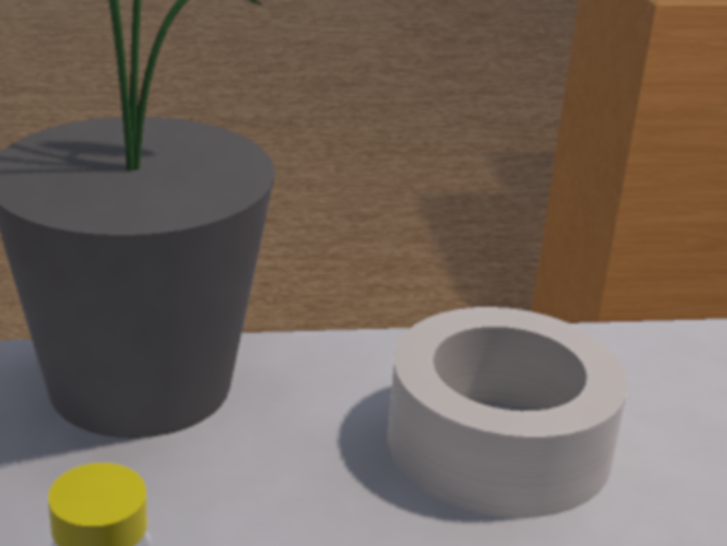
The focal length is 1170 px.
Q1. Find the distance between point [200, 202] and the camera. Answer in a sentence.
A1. Relative to the camera, point [200, 202] sits at a depth of 0.549 metres.

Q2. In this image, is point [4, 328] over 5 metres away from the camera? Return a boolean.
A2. False

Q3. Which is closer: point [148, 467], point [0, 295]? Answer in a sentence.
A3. In the depth comparison of point [148, 467] and point [0, 295], the closer one is point [148, 467].

